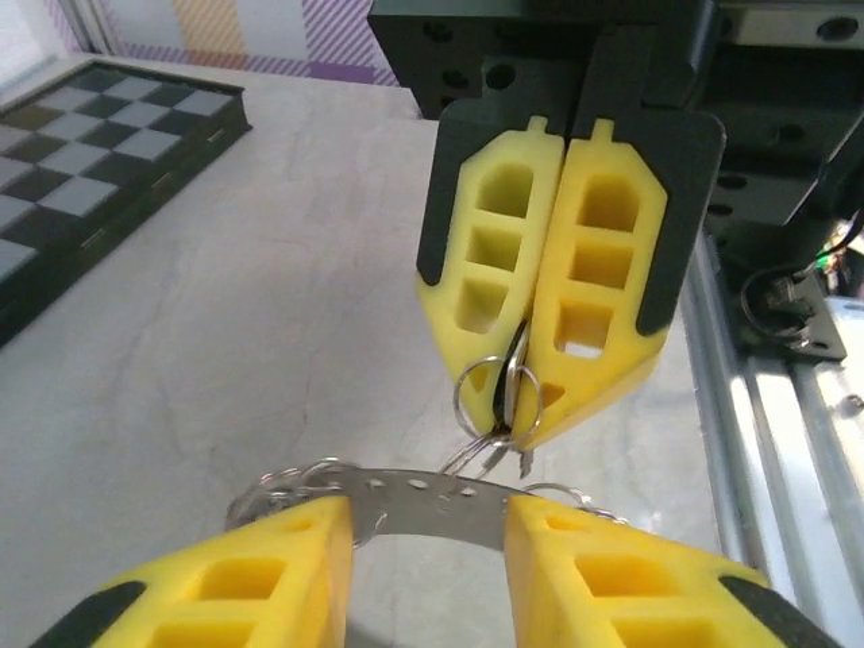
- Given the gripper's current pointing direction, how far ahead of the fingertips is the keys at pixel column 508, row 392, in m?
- 0.021 m
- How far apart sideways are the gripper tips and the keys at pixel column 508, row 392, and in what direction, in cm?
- 1.6 cm to the right
